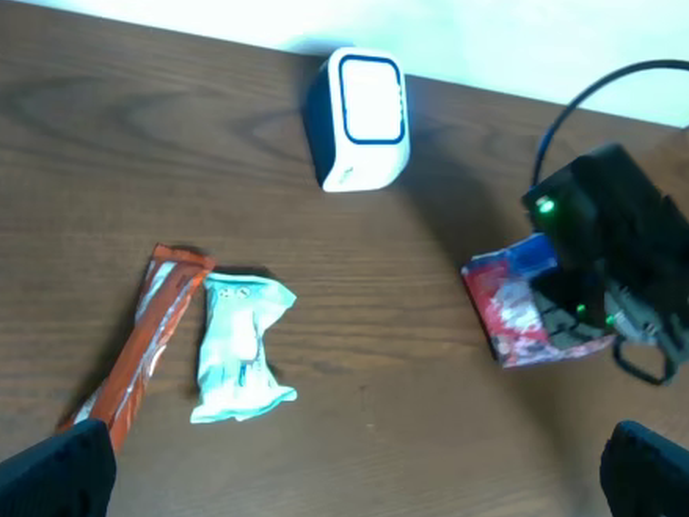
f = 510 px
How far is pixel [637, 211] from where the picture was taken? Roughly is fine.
12 inches.
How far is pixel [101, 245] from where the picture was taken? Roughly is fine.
16 inches.
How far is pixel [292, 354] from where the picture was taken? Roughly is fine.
18 inches.
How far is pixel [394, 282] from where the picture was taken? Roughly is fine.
21 inches.
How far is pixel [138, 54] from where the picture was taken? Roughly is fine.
19 inches.
